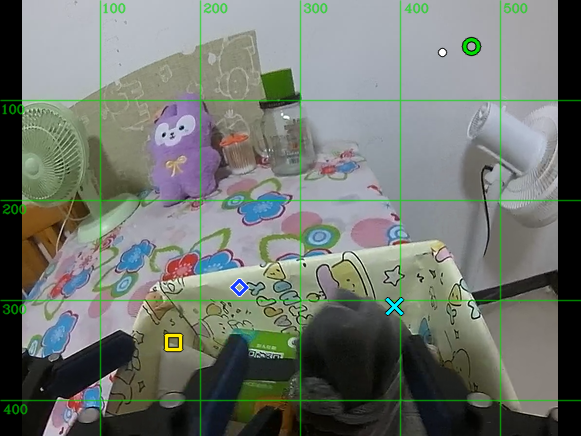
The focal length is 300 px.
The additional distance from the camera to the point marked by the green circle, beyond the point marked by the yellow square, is 32.8 cm.
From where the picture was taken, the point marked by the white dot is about 52.4 cm away.
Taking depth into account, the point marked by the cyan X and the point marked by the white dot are 60.5 cm apart.
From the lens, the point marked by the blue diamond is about 18.1 cm away.
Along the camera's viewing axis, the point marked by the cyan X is 18.3 cm out.
